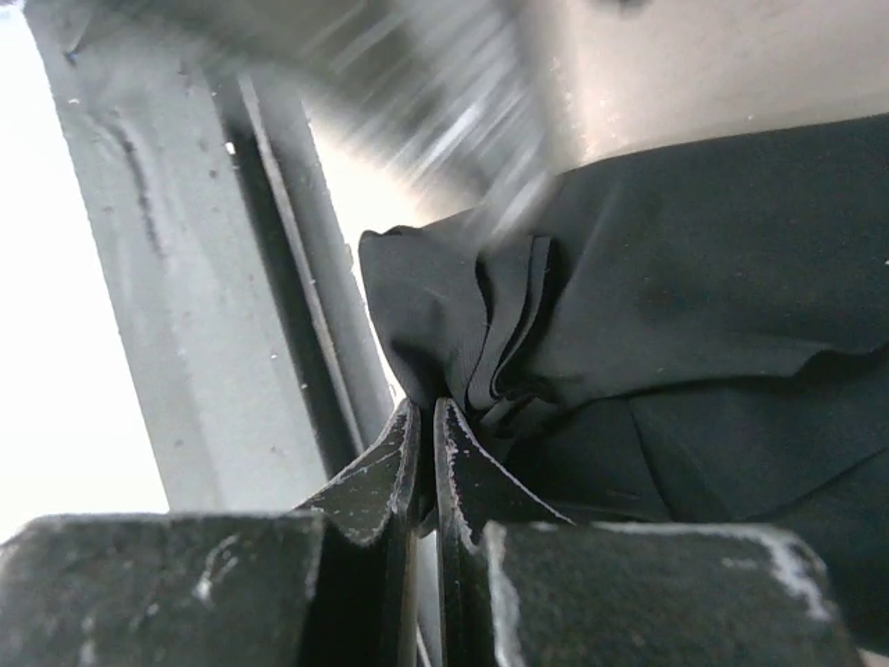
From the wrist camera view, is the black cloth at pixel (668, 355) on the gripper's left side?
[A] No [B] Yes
A
